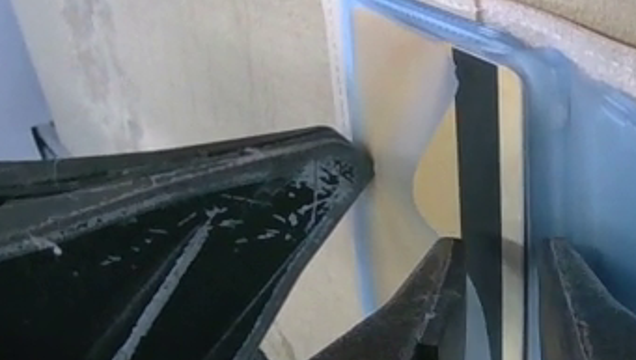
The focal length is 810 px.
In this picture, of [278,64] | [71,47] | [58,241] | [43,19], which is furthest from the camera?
[43,19]

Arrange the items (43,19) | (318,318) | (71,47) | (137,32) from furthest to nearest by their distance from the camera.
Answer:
(43,19)
(71,47)
(137,32)
(318,318)

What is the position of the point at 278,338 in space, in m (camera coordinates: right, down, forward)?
(-0.014, 0.064, 0.339)

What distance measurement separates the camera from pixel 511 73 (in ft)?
0.444

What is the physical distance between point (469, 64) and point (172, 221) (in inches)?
2.69

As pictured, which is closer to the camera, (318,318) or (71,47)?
(318,318)

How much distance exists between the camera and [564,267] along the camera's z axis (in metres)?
0.119

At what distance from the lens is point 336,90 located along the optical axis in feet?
0.670

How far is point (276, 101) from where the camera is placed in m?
0.249

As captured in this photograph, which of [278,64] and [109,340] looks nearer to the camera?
[109,340]

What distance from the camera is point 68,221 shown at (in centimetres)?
16.4

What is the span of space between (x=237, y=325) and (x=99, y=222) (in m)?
0.040

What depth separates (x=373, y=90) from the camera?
18.3cm

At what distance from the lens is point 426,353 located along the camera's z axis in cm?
9.1

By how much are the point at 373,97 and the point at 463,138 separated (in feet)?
0.112

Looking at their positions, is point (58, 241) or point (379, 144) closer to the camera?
point (58, 241)

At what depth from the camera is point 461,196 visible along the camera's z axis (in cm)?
16.2

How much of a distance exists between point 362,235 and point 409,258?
0.024 meters

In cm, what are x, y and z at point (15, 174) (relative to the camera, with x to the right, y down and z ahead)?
(-5.9, -0.1, 18.2)

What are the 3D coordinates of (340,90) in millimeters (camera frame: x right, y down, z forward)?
(6, -22, 200)

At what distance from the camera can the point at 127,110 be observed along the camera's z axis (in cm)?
41.9

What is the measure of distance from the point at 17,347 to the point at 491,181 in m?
0.095

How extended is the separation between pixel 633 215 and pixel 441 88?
1.93 inches
